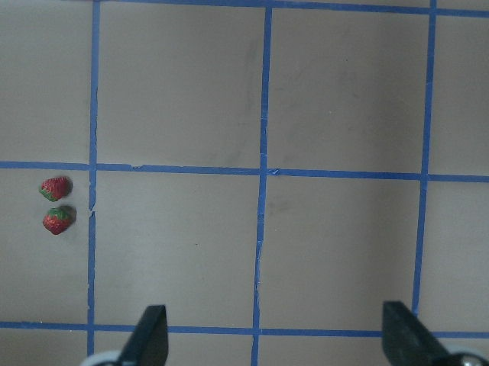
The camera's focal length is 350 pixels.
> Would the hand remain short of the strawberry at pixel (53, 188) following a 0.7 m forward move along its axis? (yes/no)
no
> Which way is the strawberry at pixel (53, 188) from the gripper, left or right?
left
